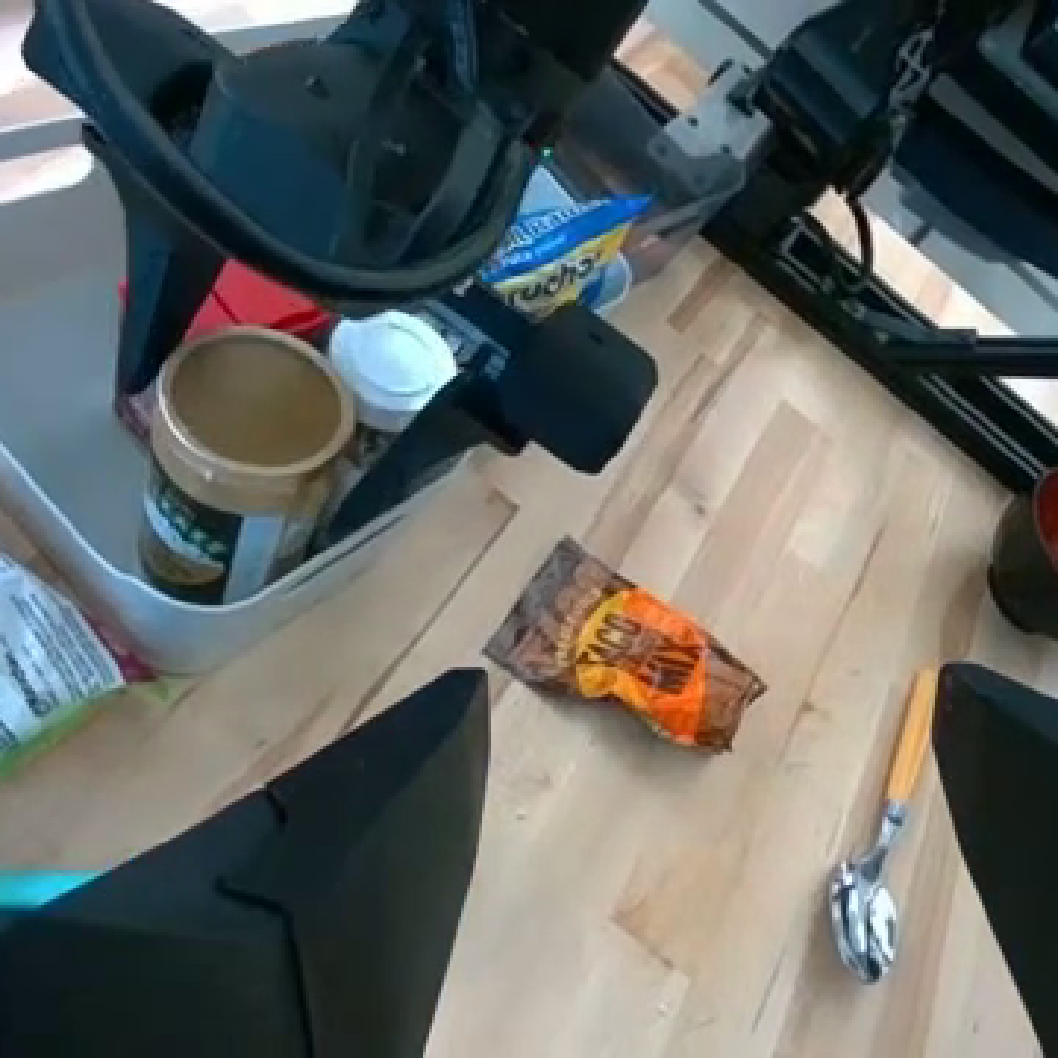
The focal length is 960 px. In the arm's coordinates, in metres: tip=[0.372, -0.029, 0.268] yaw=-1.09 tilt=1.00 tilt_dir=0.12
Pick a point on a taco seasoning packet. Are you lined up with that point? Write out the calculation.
Taco seasoning packet: pixel (595, 642)
Where the gripper would land if lowered vertically: (272, 986)
Offset right in the picture ≈ 0.116 m
Offset up in the picture ≈ 0.153 m
Picture right, in the arm's axes = (cos(yaw), sin(yaw)) = (cos(-1.09), sin(-1.09)) = (0.462, -0.887)
Picture up, in the arm's axes = (-sin(yaw), cos(yaw)) = (0.887, 0.462)
Move = offset right × picture right + offset up × picture up = 0.116 × (0.462, -0.887) + 0.153 × (0.887, 0.462) = (0.189, -0.032) m
Target = tip + move = (0.372, -0.029) + (0.189, -0.032) = (0.561, -0.061) m
Length of the move = √(0.189² + (-0.032)²) = 0.192 m
Lined up (within 0.02 m)? 0.192 ≥ 0.02, so no
